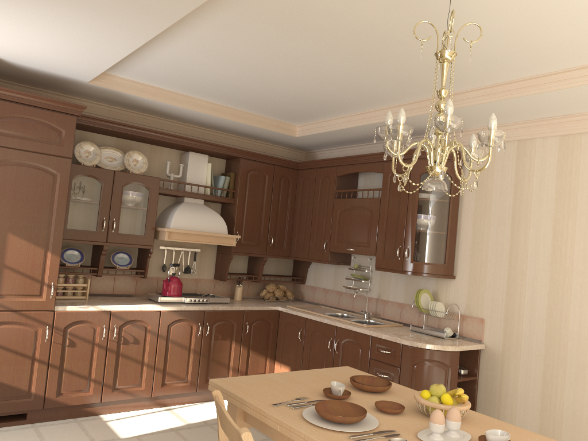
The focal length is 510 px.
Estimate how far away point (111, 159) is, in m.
4.32
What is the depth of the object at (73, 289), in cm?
413.9
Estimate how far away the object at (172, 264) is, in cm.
483.6
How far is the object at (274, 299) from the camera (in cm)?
538.0
